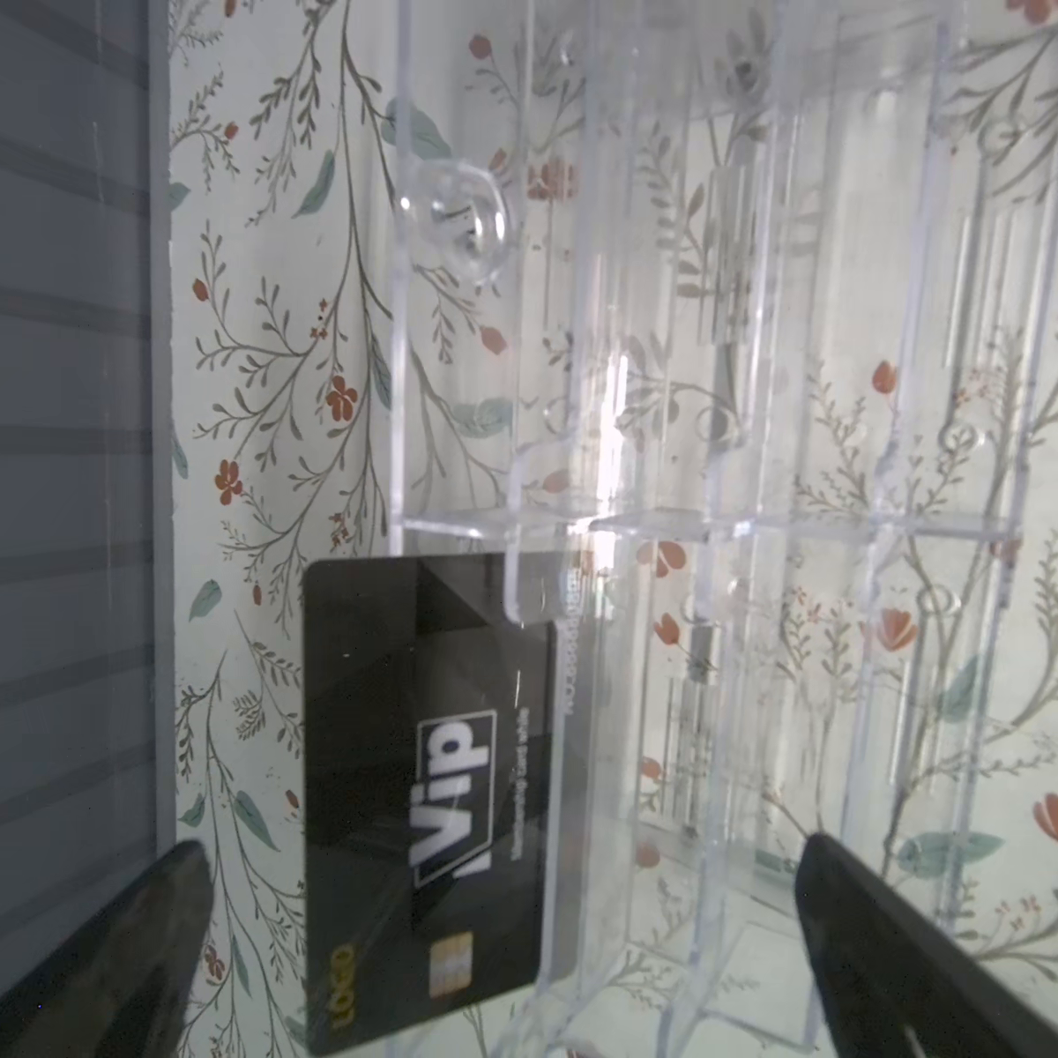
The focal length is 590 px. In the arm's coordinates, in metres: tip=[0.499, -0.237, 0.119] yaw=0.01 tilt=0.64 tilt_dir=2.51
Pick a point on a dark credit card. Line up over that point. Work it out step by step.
Dark credit card: pixel (428, 707)
Going straight down, the gripper lands at: (669, 675)
Offset right in the image ~ -0.016 m
Offset up in the image ~ 0.020 m, after correcting for the viewing angle (in raw pixels, the point is below the landing spot)
Image right, in the arm's axes = (cos(yaw), sin(yaw)) = (cos(0.01), sin(0.01)) = (1.000, 0.010)
Image up, in the arm's axes = (-sin(yaw), cos(yaw)) = (-0.010, 1.000)
Move = offset right * image right + offset up * image up = -0.016 * (1.000, 0.010) + 0.020 * (-0.010, 1.000) = (-0.016, 0.020) m
Goal = tip + move = (0.499, -0.237) + (-0.016, 0.020) = (0.483, -0.217) m
Distance to move = sqrt((-0.016)**2 + 0.020**2) = 0.026 m
Lined up to begin with (within 0.02 m)? 0.026 >= 0.02, so no
